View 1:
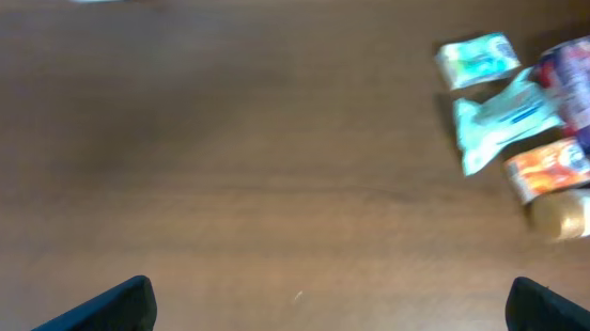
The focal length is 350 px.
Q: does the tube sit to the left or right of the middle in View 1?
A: right
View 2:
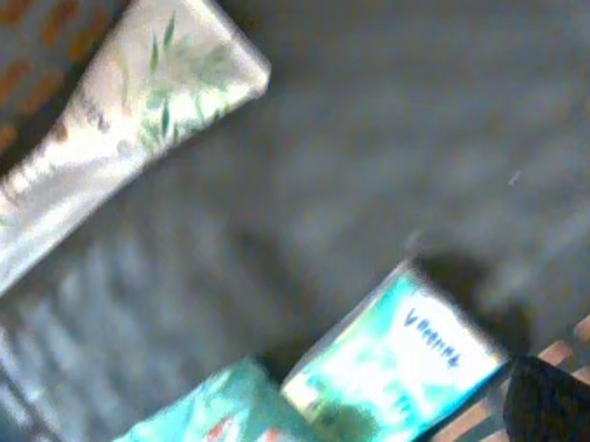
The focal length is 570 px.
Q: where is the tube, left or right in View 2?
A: left
